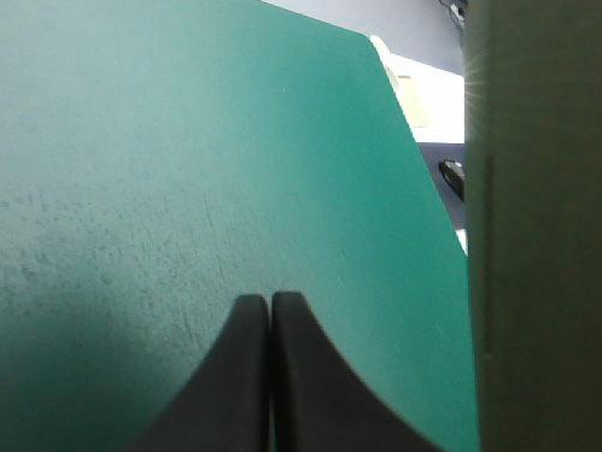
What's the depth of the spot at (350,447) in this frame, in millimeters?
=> Around 70 millimeters
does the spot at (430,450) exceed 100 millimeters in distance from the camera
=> No
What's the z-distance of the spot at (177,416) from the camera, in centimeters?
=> Around 7.6 centimeters
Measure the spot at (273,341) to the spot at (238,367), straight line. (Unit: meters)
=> Around 0.014 meters
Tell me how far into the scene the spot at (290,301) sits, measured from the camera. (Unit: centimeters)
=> Around 11.3 centimeters
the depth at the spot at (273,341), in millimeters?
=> Around 103 millimeters
